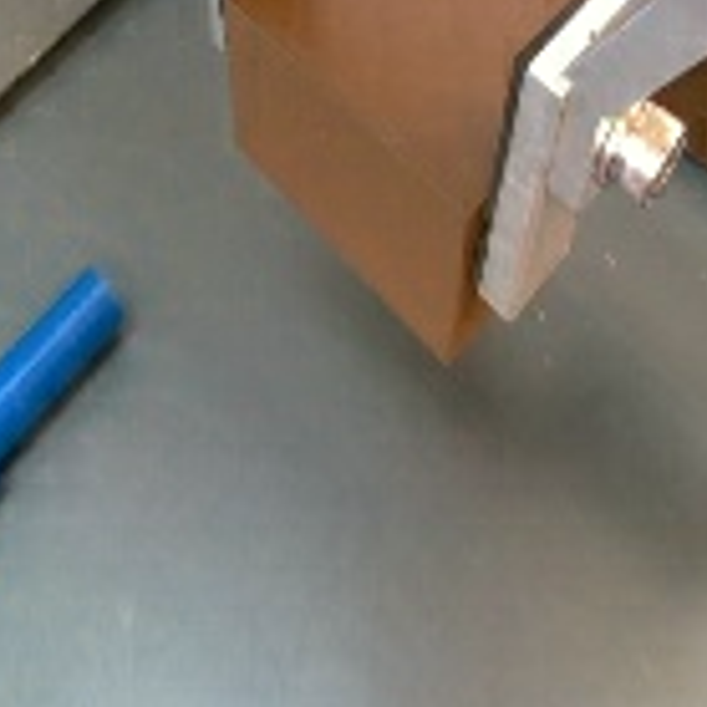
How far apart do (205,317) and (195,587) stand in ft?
0.19

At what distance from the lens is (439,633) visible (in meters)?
0.19

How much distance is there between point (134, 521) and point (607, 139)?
13.7 cm

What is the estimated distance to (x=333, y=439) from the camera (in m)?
0.21

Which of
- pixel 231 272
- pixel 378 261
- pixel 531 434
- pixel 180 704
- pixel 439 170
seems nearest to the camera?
pixel 439 170

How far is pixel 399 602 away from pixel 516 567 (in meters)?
0.03

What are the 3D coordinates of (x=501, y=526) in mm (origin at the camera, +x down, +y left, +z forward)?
(32, -36, 200)

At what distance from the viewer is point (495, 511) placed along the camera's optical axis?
0.20 m

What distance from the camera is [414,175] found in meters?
0.14

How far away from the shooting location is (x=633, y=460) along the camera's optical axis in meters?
0.21

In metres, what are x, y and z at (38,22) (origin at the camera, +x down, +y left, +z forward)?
(-0.084, 0.106, 0.259)

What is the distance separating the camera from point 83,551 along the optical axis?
19.9 centimetres

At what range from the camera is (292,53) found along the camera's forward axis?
151 mm

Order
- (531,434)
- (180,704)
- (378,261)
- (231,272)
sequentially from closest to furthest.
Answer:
(378,261)
(180,704)
(531,434)
(231,272)

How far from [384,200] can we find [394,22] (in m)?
0.03

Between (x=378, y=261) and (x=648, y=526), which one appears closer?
(x=378, y=261)

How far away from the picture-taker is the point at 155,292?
229 millimetres

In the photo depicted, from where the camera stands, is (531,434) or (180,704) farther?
(531,434)

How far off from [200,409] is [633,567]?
0.11 metres

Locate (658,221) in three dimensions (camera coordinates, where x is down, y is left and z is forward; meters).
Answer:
(-0.029, -0.090, 0.236)

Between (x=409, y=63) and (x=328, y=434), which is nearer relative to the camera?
(x=409, y=63)

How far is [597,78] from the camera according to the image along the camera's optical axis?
10.9cm
